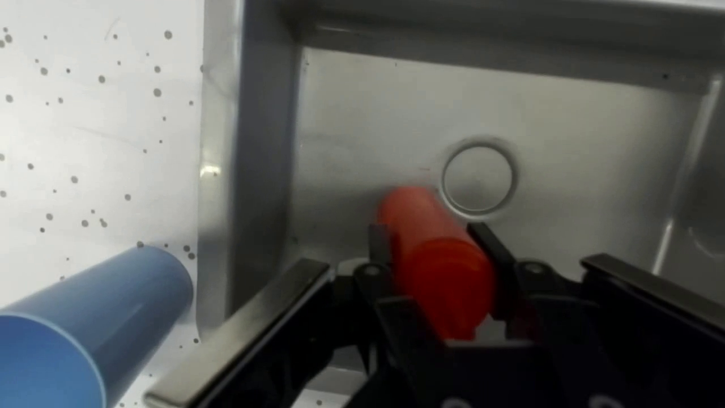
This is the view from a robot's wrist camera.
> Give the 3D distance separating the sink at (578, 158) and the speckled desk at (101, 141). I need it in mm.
218 mm
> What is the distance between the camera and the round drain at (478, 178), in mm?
209 mm
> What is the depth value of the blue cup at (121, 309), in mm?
143 mm
